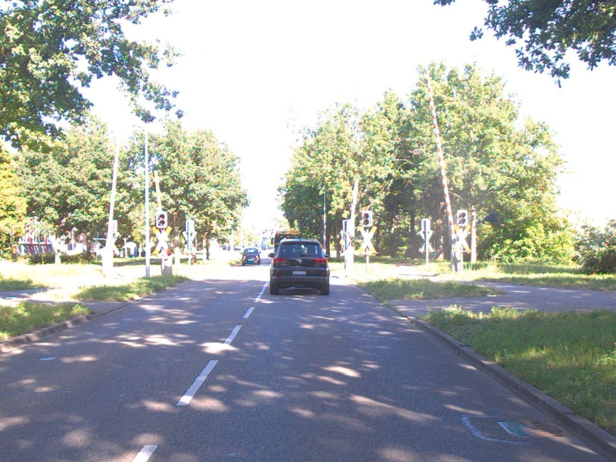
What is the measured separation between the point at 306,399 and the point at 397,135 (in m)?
48.6

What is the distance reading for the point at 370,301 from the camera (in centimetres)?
2160

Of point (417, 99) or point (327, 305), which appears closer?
point (327, 305)

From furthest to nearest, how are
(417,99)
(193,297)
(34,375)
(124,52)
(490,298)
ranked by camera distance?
(417,99) → (193,297) → (490,298) → (124,52) → (34,375)

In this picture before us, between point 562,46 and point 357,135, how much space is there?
4630cm

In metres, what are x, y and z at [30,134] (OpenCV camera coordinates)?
(-6.10, -2.03, 17.57)

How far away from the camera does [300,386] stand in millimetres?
8687

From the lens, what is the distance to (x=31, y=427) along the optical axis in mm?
6982

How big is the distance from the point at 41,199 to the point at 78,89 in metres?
35.3

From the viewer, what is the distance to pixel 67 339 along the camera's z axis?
13.9 m

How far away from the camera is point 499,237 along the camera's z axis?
182 feet

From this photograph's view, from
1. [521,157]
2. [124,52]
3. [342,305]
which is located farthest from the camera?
[521,157]

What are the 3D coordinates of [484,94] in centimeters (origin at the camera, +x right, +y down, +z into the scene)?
(1127, -833, 5018)

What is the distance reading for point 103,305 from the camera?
70.4ft

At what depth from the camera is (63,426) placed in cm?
693

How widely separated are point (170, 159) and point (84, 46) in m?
37.4

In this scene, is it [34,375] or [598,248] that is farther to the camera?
[598,248]

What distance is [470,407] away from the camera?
24.7 feet

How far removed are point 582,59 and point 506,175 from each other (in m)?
35.6

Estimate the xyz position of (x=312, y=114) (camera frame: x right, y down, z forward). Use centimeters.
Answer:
(34, -770, 5453)

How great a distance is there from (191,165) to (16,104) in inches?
1391

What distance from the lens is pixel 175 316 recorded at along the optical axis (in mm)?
17564

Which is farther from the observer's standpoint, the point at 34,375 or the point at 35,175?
the point at 35,175
